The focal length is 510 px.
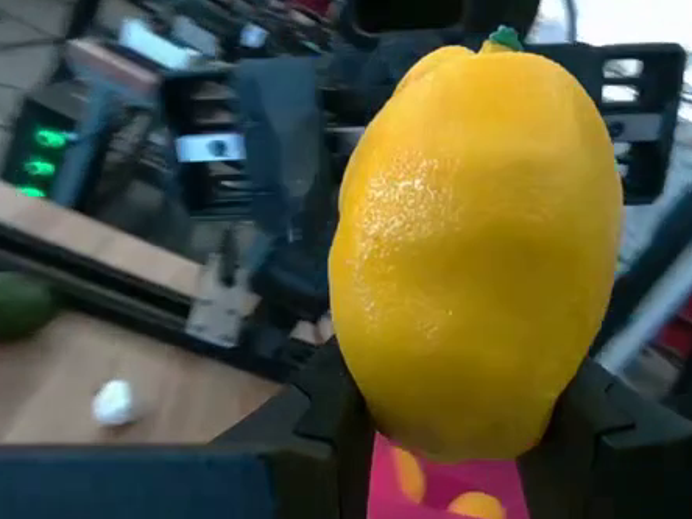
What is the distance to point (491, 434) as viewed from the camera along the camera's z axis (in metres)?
0.08

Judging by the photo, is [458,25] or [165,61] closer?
[458,25]

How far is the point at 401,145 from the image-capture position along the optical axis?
0.234 feet

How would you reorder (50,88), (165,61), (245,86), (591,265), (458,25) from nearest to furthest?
1. (591,265)
2. (245,86)
3. (458,25)
4. (165,61)
5. (50,88)

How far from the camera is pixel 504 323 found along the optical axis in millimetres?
70

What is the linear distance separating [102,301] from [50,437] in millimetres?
166

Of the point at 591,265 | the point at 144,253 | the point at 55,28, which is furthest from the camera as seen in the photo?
the point at 55,28

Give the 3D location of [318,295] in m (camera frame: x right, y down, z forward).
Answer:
(-0.027, 0.037, 0.532)

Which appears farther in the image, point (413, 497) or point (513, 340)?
point (413, 497)

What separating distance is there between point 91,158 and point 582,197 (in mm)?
1760

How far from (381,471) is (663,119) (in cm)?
41.2

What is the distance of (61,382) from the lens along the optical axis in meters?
0.45

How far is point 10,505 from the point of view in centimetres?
3.8

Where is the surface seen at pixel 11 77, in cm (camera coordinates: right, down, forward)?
(-200.4, -110.0, 320.9)

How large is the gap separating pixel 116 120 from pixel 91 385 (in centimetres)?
128.0

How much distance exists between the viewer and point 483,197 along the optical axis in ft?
0.22

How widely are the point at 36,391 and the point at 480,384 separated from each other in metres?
0.46

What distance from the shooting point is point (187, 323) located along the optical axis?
57.9 cm

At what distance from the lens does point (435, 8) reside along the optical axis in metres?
0.19

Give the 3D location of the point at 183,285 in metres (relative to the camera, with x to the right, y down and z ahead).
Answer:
(-0.202, 0.033, 0.654)

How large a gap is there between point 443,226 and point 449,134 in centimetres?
1.3

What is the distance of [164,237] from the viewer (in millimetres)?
2278

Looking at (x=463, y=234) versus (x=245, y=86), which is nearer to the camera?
(x=463, y=234)
